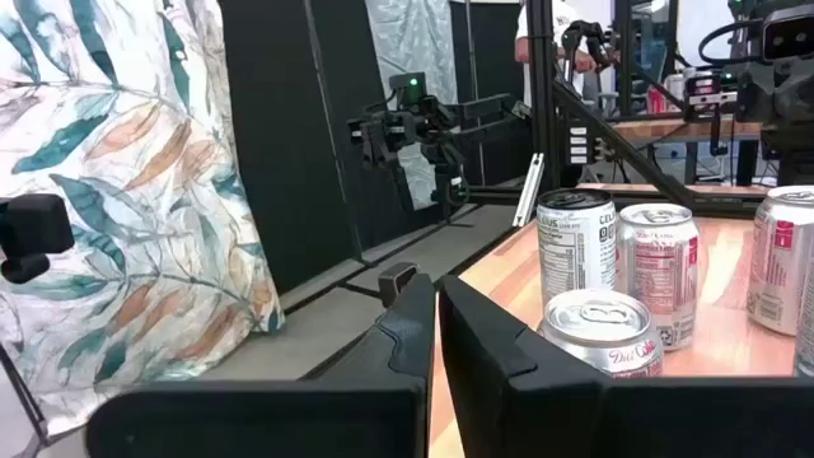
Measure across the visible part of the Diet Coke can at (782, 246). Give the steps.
Physical span ≈ 12.2 cm
Endpoints: (774, 330), (788, 187)
Apparent span = √((788 - 774)² + (330 - 187)²) = 144 px
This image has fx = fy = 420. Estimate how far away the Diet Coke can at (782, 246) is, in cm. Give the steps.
Depth = focal length · physical span / apparent span = 420 · 12.2 / 144 = 35.6 cm
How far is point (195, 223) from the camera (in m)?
1.526
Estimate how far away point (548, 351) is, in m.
0.066
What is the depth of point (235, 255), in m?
1.629
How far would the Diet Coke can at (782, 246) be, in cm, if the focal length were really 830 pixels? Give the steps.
Depth = focal length · physical span / apparent span = 830 · 12.2 / 144 = 70.3 cm
